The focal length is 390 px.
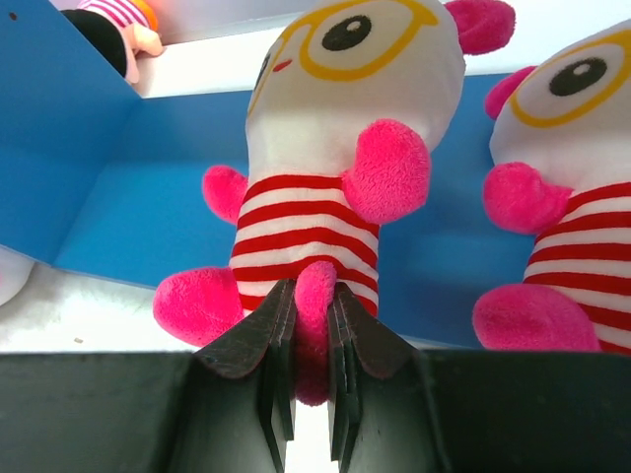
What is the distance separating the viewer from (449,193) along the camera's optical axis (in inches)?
9.78

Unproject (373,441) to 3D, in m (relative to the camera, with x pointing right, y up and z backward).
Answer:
(0.009, -0.030, -0.056)

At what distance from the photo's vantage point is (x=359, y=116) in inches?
5.82

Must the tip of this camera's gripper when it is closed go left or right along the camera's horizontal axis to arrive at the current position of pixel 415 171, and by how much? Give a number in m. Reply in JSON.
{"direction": "right", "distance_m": 0.037}

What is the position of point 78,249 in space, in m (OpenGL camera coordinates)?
(-0.210, -0.013, -0.343)

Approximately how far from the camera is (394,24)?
0.505 feet

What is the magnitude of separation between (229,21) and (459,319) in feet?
1.403

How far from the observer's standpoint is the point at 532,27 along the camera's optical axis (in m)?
0.294

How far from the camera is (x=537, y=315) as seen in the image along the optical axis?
13.2cm

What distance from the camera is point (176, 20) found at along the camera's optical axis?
478 millimetres

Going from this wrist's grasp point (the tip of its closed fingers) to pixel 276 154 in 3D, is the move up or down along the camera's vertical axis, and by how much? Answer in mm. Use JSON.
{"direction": "up", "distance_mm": 53}

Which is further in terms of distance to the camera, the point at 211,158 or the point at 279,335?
the point at 211,158

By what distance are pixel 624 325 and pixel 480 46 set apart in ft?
0.413

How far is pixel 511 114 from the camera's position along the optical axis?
7.69 inches

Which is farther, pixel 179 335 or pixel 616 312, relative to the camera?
pixel 179 335

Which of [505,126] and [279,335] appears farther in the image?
[505,126]

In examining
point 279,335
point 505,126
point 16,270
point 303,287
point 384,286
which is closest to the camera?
point 279,335

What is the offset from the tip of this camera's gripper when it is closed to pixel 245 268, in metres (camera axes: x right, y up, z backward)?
(-0.025, 0.005, -0.011)

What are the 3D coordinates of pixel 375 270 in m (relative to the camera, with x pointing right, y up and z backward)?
(0.024, -0.014, -0.151)

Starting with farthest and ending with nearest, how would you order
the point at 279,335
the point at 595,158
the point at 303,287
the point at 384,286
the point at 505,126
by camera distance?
the point at 384,286
the point at 505,126
the point at 595,158
the point at 303,287
the point at 279,335

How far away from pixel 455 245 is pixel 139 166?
11.49 inches

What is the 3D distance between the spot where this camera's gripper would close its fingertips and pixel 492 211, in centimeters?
9.6

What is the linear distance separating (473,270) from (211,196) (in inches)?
6.04

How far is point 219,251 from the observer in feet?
0.954

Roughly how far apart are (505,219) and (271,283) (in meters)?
0.110

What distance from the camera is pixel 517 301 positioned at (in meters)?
0.137

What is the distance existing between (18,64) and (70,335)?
222mm
